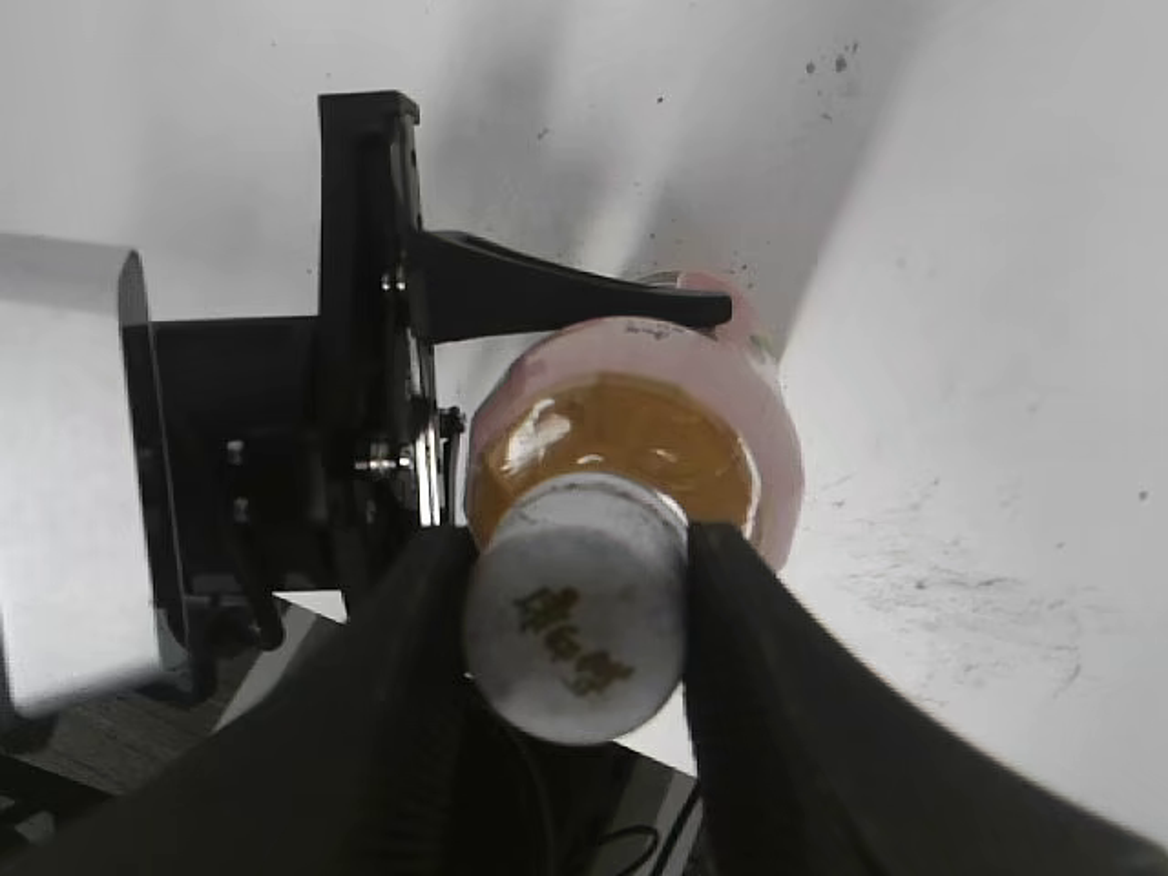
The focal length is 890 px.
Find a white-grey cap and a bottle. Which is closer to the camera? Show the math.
White-grey cap: pixel (573, 625), depth ≈ 10.1 cm
Bottle: pixel (634, 427), depth ≈ 13.6 cm
Compare the depths: 10.1 < 13.6
Closer to the camera: white-grey cap
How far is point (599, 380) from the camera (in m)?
0.139
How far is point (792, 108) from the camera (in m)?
0.295
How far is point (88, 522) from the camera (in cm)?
12.2
